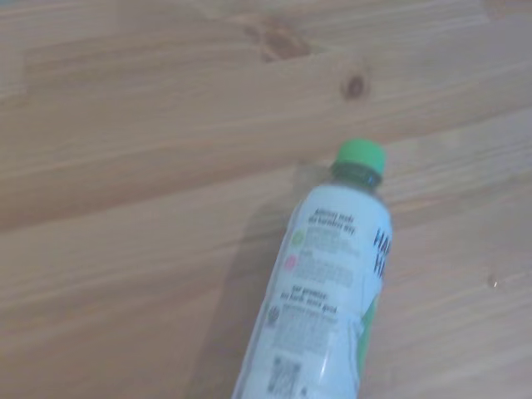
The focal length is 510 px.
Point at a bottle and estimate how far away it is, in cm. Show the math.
Position in the image: (307, 347)
Endpoints: (276, 262), (378, 294)
Apparent span = √((378 - 276)² + (294 - 262)²) = 107 px
Actual span ≈ 5.4 cm
Depth = focal length × actual span / apparent span = 510 × 5.4 / 107 = 25.7 cm
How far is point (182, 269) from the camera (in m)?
0.309
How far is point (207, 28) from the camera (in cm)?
37.0
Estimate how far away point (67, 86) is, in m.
0.343
